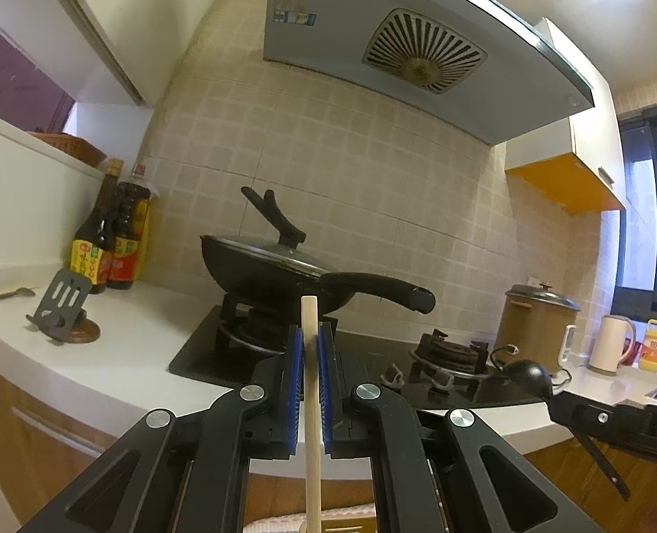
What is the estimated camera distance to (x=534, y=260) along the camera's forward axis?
106.2cm

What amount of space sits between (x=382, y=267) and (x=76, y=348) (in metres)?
0.801

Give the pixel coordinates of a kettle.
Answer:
(610,344)

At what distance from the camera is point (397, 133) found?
89.5 centimetres

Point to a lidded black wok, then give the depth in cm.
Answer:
(283, 274), 43.3 cm

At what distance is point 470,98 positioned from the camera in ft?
2.585

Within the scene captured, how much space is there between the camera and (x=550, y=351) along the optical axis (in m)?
0.673

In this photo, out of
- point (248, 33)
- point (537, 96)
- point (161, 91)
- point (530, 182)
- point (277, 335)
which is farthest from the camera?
point (530, 182)

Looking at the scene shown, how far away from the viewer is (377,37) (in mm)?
650

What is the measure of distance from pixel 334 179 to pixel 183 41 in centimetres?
67.7

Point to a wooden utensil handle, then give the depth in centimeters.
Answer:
(312, 406), 11.7 centimeters

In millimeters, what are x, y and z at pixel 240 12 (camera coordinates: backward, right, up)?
(-748, -297, 899)

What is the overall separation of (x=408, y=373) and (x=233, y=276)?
0.361 meters

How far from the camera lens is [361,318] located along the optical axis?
89.7cm

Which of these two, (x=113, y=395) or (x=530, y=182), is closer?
(x=113, y=395)

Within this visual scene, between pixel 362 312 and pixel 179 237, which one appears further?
pixel 362 312

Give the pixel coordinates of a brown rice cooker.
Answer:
(537,326)

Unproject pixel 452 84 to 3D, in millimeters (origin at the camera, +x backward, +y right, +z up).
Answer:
(-760, 397, 563)

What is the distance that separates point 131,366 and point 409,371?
1.533ft

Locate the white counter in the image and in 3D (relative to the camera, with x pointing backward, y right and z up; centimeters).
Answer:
(125, 326), at (-38.3, -31.2, -9.5)

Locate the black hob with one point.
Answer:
[361, 367]

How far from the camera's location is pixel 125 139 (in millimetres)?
676

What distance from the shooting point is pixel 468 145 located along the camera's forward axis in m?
0.961
